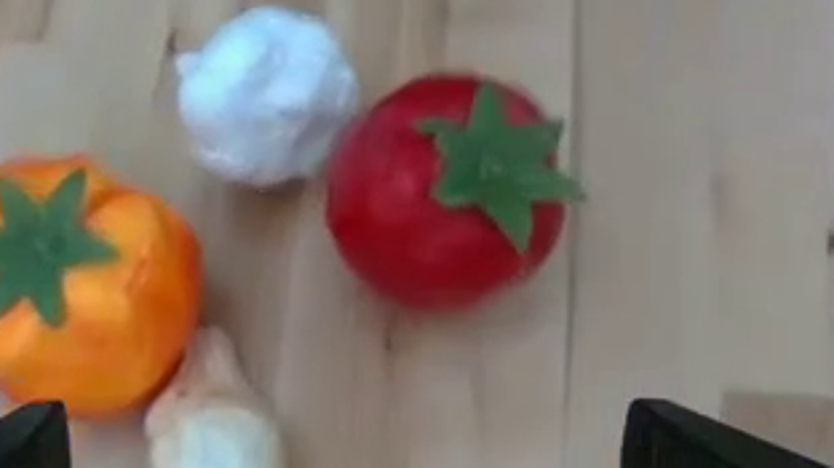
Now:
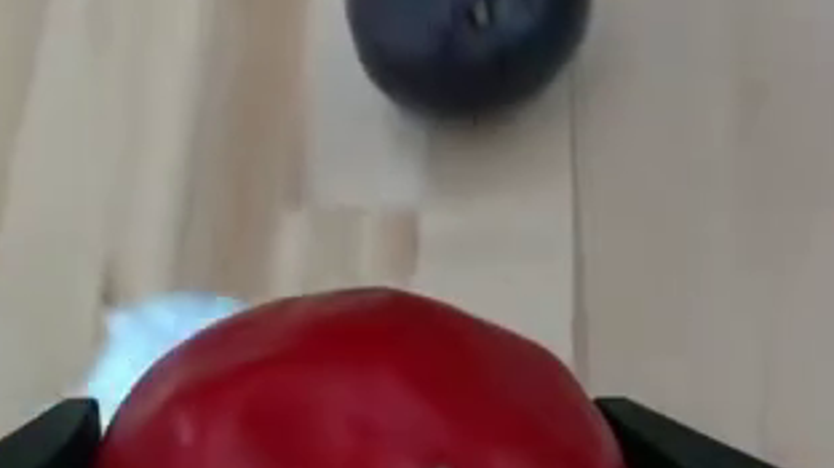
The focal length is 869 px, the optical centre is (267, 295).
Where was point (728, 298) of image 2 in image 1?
[691, 57]
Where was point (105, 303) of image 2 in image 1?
[171, 51]
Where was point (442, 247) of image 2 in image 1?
[468, 16]
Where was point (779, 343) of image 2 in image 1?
[728, 89]
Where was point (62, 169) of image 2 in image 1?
out of view
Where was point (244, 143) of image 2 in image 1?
out of view
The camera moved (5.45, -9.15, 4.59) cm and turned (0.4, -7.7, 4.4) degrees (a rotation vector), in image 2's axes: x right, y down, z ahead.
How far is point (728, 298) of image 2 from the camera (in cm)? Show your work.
In image 1: (691, 57)
Lens distortion: small
Corrected for the turn = (691, 57) rotated by (-0.4, 7.7, -4.4) degrees = (824, 6)
Shift in y = 6 - 298 = -292 px
Pixels from centre = 6 - 295 = -289 px
Depth = (focal length * move down - pixels from centre * move ahead) / shift = (869 * (-9.15) - (-289) * 4.59) / (-292) = (-7951.35 - (-1326.51)) / (-292) = -6624.84 / (-292) = 22.7 cm
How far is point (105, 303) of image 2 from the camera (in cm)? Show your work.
In image 1: (171, 51)
Lens distortion: small
Corrected for the turn = (171, 51) rotated by (-0.4, 7.7, -4.4) degrees = (270, 63)
Shift in y = 63 - 303 = -240 px
Pixels from centre = 63 - 295 = -232 px
Depth = (focal length * move down - pixels from centre * move ahead) / shift = (869 * (-9.15) - (-232) * 4.59) / (-240) = (-7951.35 - (-1064.88)) / (-240) = -6886.47 / (-240) = 28.7 cm
